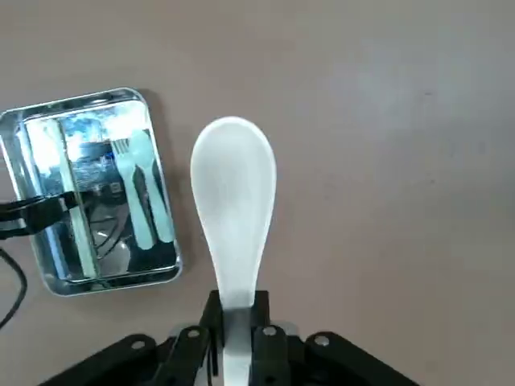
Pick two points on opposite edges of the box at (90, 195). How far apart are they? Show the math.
Actual size ≈ 27.0 cm
Endpoints: (69, 98), (111, 289)
Size in the image = √((111 − 69)² + (289 − 98)²) = 196 px
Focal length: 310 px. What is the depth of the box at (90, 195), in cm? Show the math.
Distance = focal length × actual size ÷ size in the image = 310 × 27.0 ÷ 196 = 42.7 cm
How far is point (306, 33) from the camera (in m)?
0.384
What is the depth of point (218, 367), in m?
0.124
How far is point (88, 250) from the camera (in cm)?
44.8
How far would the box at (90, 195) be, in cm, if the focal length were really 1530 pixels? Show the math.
Distance = focal length × actual size ÷ size in the image = 1530 × 27.0 ÷ 196 = 210.8 cm
